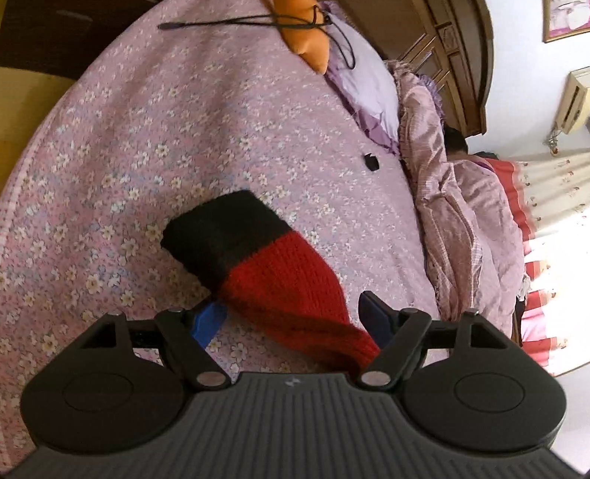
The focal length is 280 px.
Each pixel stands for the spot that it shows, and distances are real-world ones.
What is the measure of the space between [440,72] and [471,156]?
0.441 metres

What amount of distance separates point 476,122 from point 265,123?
1.924 m

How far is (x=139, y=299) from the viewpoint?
14.5 cm

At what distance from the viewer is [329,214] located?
280 millimetres

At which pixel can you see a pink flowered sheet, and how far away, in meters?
(146, 128), 0.188 meters

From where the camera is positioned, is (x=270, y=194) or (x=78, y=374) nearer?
(x=78, y=374)

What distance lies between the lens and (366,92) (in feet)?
1.713

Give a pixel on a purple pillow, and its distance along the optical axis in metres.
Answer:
[365, 87], 0.518 metres

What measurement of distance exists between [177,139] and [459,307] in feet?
2.199

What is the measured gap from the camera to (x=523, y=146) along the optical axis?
187.6cm

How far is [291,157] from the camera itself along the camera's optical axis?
0.253 metres

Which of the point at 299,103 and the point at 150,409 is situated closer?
the point at 150,409

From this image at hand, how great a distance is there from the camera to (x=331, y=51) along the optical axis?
0.464 m

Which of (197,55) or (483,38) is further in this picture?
(483,38)

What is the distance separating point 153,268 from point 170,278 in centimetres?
1.2

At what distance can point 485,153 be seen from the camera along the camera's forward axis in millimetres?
1997

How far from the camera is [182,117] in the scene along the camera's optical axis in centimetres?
20.7

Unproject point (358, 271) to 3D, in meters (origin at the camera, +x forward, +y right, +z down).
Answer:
(0.295, 0.068, 0.035)

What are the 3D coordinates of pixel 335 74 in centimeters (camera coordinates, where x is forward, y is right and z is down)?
(44.6, 7.5, -30.3)
